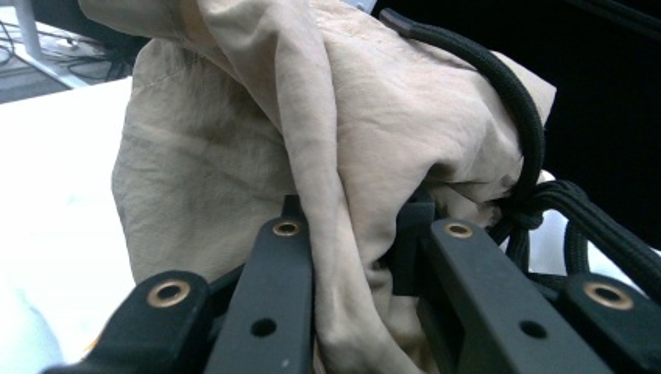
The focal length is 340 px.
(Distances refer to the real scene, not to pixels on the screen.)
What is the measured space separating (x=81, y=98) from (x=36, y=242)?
0.860 feet

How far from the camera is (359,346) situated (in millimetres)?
67

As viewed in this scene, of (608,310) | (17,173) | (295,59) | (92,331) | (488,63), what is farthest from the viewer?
(17,173)

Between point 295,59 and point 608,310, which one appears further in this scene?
point 295,59

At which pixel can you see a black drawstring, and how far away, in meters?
[521, 117], 0.100 meters

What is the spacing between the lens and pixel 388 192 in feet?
0.255

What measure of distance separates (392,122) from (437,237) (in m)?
0.030

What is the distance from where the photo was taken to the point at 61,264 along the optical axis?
28.8 centimetres

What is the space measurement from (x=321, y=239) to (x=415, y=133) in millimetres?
35

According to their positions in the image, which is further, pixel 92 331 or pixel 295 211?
pixel 92 331

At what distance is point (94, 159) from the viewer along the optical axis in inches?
15.35

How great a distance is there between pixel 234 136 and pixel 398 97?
0.188 ft

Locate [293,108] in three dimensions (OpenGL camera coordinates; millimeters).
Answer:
(-8, 18, -75)

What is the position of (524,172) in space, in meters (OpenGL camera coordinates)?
(0.061, 0.005, -0.106)

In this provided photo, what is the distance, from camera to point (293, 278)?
0.206 ft

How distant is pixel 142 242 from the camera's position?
119mm

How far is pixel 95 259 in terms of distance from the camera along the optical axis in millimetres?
301

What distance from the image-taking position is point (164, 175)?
0.118 m
